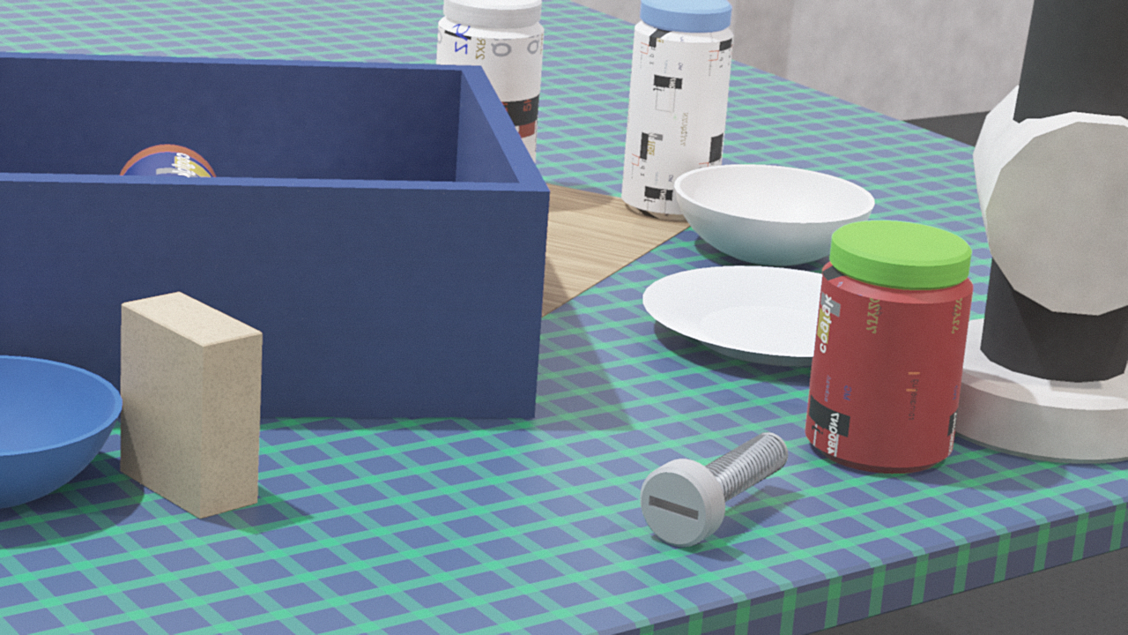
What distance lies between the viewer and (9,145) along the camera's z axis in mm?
1395

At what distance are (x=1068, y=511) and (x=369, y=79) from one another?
49.1 cm

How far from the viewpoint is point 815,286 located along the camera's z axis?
1.431 meters

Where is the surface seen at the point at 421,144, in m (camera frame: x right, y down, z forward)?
(-0.084, -0.102, 1.435)

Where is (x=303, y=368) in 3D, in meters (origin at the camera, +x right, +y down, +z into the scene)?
(-0.129, 0.025, 1.207)

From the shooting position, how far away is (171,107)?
55.22 inches

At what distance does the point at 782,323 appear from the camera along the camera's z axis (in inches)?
54.85

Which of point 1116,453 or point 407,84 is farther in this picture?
point 407,84

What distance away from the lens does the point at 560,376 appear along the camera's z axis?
4.260 feet

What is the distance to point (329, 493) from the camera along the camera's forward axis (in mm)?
1131

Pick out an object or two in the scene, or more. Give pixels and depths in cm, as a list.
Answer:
- plate (742, 311): 140.8 cm
- box (190, 403): 108.2 cm

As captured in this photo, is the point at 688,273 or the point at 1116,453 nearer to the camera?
the point at 1116,453

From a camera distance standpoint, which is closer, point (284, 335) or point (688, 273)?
point (284, 335)

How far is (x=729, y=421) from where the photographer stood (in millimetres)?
1253

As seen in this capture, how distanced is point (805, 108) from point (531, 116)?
39.8 centimetres

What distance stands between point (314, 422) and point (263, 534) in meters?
0.137

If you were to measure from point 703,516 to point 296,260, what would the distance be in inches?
9.73

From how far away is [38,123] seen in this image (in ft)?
4.571
